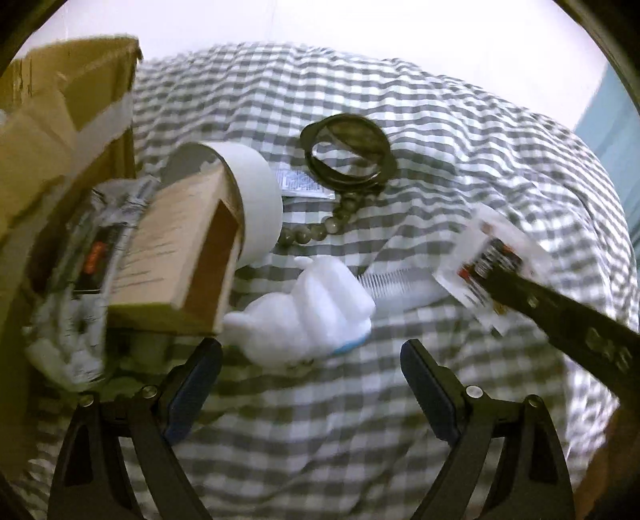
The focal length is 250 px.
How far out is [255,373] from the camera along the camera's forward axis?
0.125 meters

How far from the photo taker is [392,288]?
0.155 m

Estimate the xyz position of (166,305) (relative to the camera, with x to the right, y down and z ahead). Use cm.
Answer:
(-5.1, 1.2, 7.6)

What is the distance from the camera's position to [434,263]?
15.9 centimetres

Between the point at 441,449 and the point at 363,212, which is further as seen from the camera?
the point at 363,212

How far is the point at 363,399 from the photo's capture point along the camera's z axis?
11.8cm

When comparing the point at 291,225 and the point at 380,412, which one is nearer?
the point at 380,412

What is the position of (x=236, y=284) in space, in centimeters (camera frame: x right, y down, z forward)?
(-4.7, 0.8, 15.1)

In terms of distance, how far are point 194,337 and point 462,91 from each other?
0.402 m

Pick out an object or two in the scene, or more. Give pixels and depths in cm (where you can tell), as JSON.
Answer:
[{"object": "clear comb", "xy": [392, 280]}, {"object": "sachet", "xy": [300, 182], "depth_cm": 17.9}, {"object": "bead string", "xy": [320, 232]}, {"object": "cardboard box", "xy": [60, 120]}, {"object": "tape roll", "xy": [256, 192], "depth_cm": 11.7}, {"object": "black round case", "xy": [348, 152], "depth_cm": 19.1}]

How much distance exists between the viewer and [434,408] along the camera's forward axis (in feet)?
0.233

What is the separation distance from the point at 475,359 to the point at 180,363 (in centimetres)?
17.5

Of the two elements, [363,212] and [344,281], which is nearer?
[344,281]

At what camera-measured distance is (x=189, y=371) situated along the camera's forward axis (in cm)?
7.9

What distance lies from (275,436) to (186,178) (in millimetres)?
147

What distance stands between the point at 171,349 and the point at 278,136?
0.188 m

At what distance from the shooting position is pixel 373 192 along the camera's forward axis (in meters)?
0.189

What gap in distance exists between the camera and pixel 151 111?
18.5 centimetres
